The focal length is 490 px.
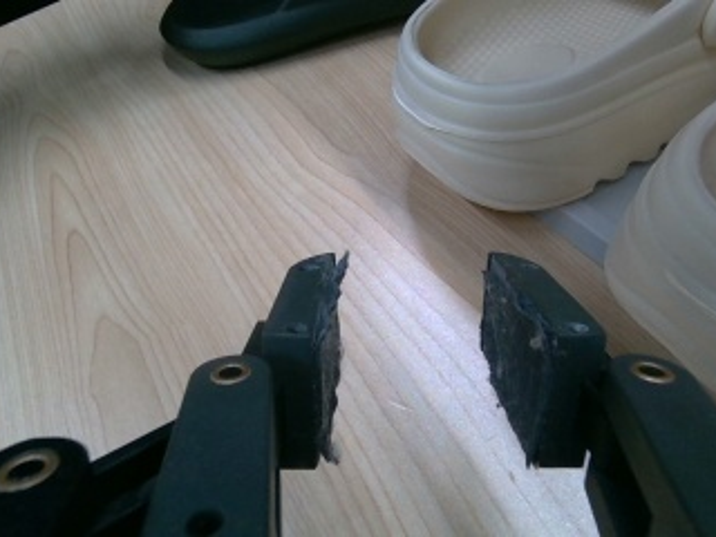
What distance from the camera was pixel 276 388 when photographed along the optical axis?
0.07 metres

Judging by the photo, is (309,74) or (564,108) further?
(309,74)

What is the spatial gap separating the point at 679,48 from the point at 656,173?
0.05 m

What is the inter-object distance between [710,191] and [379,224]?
115 mm

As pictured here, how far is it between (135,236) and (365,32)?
0.573ft

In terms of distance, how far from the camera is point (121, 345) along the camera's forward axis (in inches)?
7.63

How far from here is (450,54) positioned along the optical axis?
0.585 feet

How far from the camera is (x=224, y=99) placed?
10.77 inches

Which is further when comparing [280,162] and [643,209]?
[280,162]

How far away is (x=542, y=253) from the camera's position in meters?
0.18

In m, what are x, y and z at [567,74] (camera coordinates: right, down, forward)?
(0.060, -0.055, 0.136)

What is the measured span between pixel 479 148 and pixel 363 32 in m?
0.17

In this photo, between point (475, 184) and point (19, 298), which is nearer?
point (475, 184)

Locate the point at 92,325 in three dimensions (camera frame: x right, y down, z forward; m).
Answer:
(-0.108, 0.023, 0.202)

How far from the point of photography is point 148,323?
0.20 m

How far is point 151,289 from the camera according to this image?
20.7 cm

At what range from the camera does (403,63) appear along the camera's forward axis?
16.1cm
